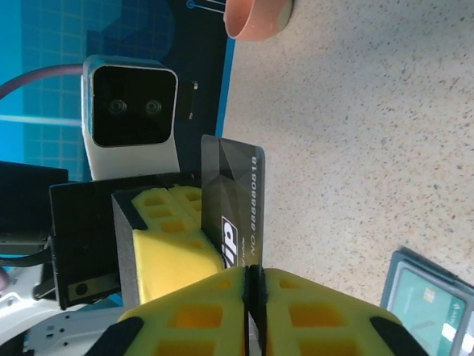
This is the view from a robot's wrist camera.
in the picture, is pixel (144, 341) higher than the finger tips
No
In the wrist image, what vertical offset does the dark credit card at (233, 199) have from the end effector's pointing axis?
Up: 0.7 inches
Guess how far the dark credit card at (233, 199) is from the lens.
3.9 inches
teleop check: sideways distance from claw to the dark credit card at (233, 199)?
Left: 0.3 inches
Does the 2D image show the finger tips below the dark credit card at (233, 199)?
Yes
